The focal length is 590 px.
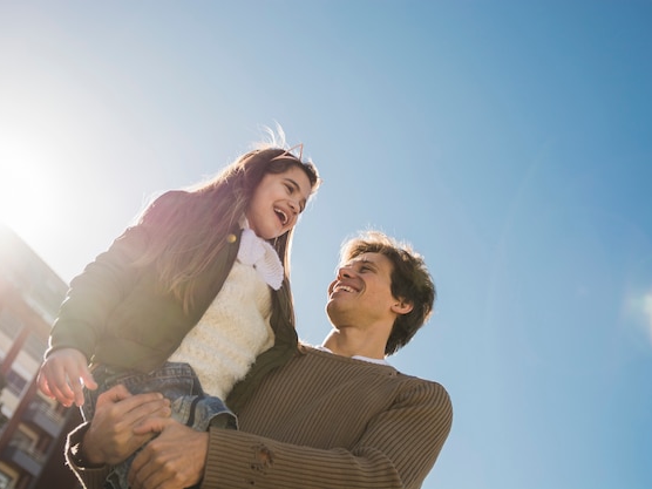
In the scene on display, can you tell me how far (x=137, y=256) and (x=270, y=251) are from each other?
0.72m

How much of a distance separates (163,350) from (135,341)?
111mm

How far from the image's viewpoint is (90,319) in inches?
86.4

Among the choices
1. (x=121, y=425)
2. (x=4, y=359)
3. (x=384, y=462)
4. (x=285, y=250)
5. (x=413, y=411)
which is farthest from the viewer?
(x=4, y=359)

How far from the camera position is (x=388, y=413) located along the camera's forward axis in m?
2.68

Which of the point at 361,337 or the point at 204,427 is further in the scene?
the point at 361,337

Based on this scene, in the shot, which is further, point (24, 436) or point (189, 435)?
point (24, 436)

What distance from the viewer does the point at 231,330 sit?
2617 mm

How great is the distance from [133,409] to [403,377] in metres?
1.58

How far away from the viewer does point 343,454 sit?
7.11 ft

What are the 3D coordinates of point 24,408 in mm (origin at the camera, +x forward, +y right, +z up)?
(31310, -16091, -8750)

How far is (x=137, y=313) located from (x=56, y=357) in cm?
40

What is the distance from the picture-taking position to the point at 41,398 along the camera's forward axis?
109ft

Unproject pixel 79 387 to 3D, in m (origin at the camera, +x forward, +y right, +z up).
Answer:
(1.95, -0.82, -0.48)

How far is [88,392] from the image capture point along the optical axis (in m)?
2.23

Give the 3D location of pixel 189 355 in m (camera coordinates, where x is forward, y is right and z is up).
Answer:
(2.39, -0.56, -0.45)

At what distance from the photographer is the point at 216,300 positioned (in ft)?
8.60

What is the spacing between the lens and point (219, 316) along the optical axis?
2589 mm

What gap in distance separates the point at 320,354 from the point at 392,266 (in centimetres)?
128

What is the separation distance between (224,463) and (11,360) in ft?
111

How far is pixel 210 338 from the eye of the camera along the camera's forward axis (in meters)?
2.51

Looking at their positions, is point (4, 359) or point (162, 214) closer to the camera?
point (162, 214)

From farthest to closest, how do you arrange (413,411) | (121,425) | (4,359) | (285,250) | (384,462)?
(4,359) → (285,250) → (413,411) → (384,462) → (121,425)
